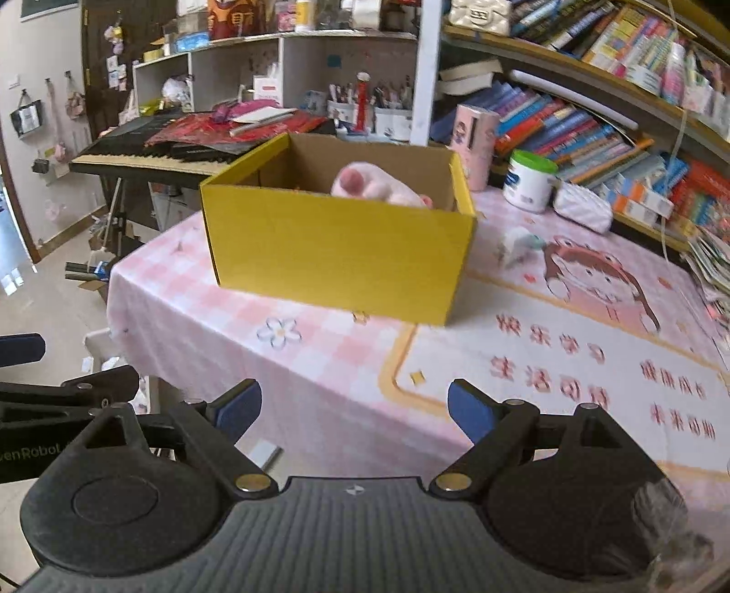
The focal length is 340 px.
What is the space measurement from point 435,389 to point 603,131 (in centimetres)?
70.3

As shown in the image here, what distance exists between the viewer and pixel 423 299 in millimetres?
301

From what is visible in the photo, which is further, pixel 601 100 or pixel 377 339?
pixel 601 100

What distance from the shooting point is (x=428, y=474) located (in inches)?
10.17

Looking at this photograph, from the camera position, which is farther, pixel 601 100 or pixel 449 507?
pixel 601 100

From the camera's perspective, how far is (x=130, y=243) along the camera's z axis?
3.706 feet

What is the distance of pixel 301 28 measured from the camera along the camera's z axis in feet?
2.176

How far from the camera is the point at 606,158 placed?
548 millimetres

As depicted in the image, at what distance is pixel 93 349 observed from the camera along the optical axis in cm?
100.5

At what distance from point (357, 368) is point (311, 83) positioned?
36.92 inches

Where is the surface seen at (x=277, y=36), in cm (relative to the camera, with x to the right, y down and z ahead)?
(-19.8, -71.3, 69.0)

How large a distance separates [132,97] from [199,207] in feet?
3.081

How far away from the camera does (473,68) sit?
56.6 centimetres

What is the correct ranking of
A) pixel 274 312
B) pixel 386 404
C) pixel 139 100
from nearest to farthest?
pixel 386 404
pixel 274 312
pixel 139 100

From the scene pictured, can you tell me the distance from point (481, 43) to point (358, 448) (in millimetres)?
791

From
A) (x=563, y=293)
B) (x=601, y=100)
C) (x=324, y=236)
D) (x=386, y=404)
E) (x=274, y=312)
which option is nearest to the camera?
(x=386, y=404)

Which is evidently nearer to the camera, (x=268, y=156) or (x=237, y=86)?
(x=268, y=156)

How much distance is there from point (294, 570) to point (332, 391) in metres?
0.227

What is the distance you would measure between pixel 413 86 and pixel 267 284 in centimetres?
80.2

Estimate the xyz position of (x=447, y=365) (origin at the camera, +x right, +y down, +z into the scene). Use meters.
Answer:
(0.083, 0.054, 0.284)

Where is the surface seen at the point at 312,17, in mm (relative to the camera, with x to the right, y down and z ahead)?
(-101, -733, 644)

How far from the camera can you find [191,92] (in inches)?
35.43

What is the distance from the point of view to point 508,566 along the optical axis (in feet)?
0.115
